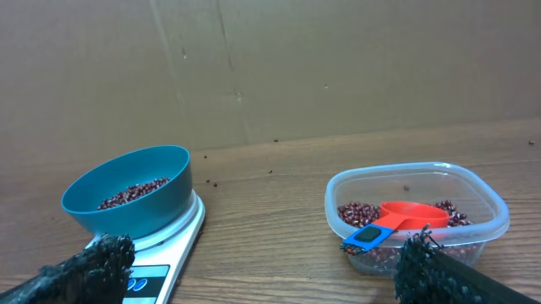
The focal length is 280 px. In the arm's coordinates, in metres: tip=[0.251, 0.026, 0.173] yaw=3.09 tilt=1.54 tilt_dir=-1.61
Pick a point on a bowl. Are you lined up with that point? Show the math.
Bowl: at (136, 181)
Going straight down, the gripper lands: below the image
Gap right in the image: about -0.245 m
Gap up in the image: about 0.308 m
Image right, in the arm's axes = (cos(yaw), sin(yaw)) = (cos(3.09), sin(3.09)) = (-0.999, 0.052)
Image up, in the arm's axes = (-sin(yaw), cos(yaw)) = (-0.052, -0.999)
Move = gap right * image right + gap up * image up = -0.245 * (-0.999, 0.052) + 0.308 * (-0.052, -0.999) = (0.229, -0.320) m
New position = tip + move = (0.251, 0.026) + (0.229, -0.320) = (0.480, -0.294) m
Distance to move = sqrt(0.229^2 + (-0.320)^2) = 0.393 m
Lined up (within 0.02 m)? 0.393 >= 0.02, so no
